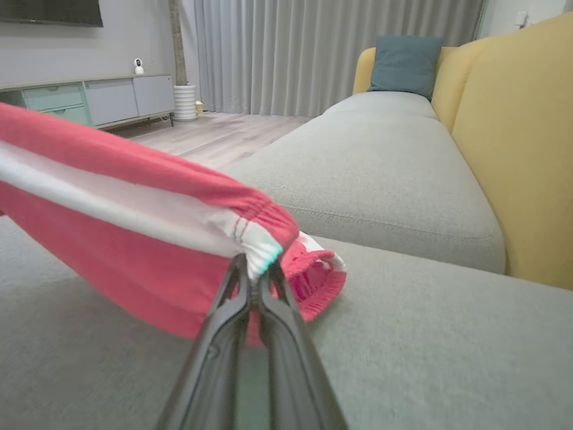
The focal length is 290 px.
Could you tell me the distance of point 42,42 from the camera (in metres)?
2.024

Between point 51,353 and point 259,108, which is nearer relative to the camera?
point 51,353

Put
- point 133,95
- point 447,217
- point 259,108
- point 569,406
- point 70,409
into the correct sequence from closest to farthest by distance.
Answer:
point 70,409
point 569,406
point 447,217
point 133,95
point 259,108

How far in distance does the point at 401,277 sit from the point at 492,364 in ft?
0.344

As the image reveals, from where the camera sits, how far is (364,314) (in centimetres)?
23.1

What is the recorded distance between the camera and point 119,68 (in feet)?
8.858

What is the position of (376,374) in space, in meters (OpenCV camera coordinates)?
(0.056, 0.099, 0.182)

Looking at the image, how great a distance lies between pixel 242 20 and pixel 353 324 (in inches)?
161.23

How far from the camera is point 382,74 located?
2.416 metres

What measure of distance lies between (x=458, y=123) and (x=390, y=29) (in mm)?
2463

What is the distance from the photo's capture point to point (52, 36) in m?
2.082

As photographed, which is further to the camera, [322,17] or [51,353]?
[322,17]

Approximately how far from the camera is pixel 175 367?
0.175m

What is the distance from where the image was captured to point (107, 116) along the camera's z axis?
7.491 ft

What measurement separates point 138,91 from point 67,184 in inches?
116.05

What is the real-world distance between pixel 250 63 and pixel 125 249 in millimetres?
4024

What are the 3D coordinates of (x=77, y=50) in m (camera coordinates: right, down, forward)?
(-1.712, -1.365, 2.297)

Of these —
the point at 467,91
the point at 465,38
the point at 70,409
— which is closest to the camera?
the point at 70,409

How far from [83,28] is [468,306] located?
318.9 cm

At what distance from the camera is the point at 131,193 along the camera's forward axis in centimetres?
11.0

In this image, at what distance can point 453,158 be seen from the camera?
79.2 centimetres

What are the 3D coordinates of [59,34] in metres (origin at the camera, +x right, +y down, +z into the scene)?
(-1.747, -1.403, 2.130)
